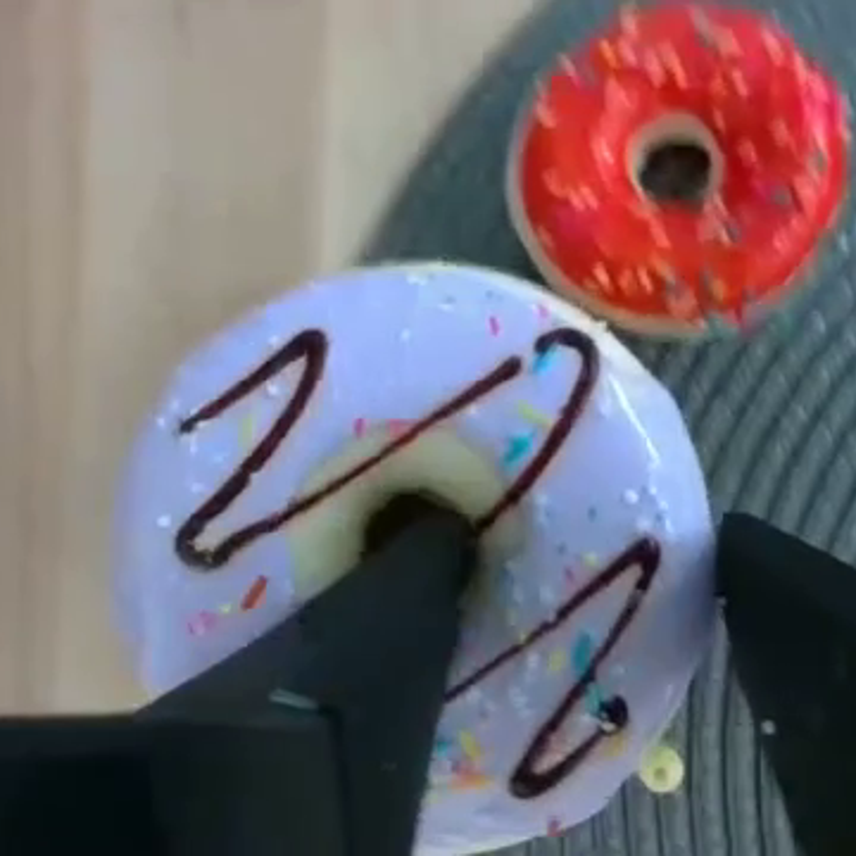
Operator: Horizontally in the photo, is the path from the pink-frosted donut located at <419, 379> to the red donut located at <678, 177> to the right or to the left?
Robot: Right
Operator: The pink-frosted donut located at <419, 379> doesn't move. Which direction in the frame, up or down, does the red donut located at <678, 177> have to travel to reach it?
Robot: Down
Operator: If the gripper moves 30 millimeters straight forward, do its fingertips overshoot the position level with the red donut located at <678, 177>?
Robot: Yes
